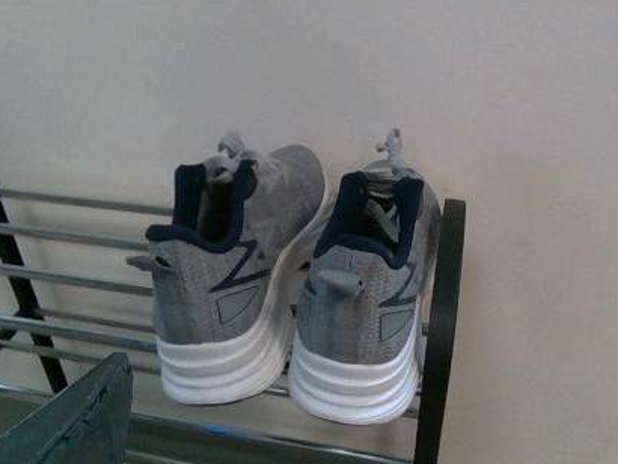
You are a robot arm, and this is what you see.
1. How much distance separates the camera from the spot at (264, 8)? No need to be exact. Say it as you would aloud.
fifty-two centimetres
2. The spot at (266, 199) and the spot at (162, 27): which of them is farther from the lens?
the spot at (162, 27)
3. Given the spot at (97, 207) and the spot at (440, 258), return the one farther from the camera.
the spot at (97, 207)
